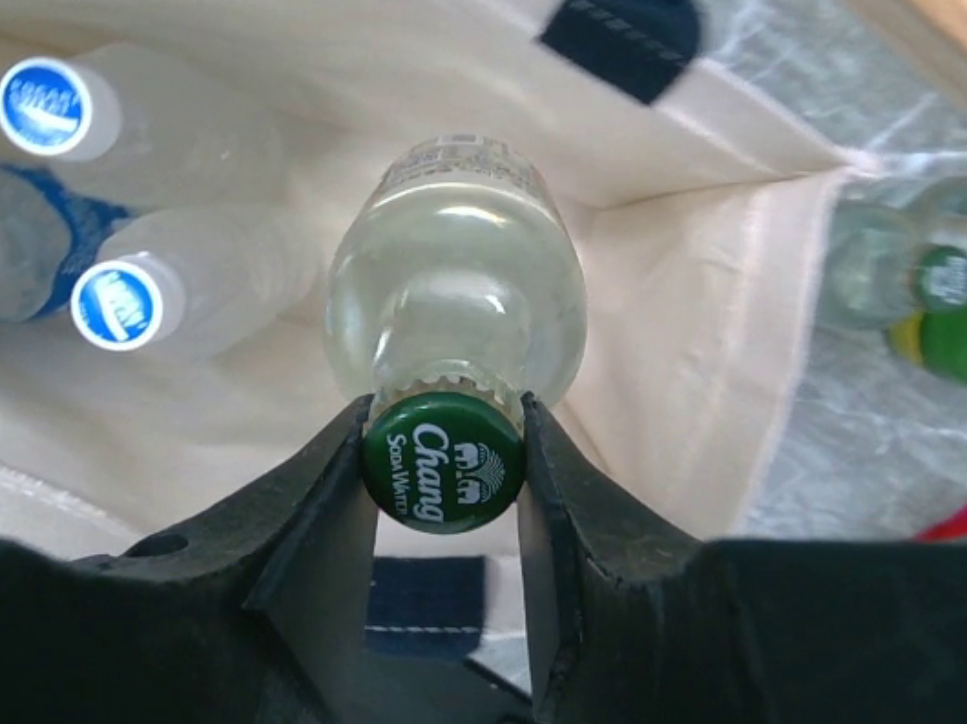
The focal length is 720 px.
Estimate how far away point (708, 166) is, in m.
0.238
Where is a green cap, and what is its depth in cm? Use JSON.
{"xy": [947, 268], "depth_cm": 28.3}
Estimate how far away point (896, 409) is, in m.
0.472
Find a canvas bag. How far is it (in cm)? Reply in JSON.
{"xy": [389, 37], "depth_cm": 25.8}
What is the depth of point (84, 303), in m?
0.232
